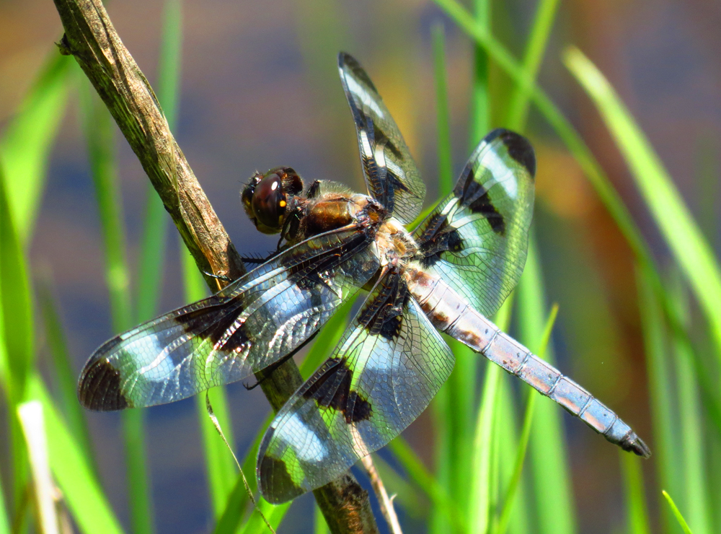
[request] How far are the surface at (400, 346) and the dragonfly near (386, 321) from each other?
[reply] 0.1 inches
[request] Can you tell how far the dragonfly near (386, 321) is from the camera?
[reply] 3.2 inches
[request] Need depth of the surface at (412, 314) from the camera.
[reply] 3.3 inches
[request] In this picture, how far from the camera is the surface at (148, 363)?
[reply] 2.8 inches
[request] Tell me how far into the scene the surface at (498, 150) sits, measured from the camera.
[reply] 3.6 inches
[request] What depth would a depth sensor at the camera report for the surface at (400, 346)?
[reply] 3.2 inches
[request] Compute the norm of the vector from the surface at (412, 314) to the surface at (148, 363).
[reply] 1.1 inches
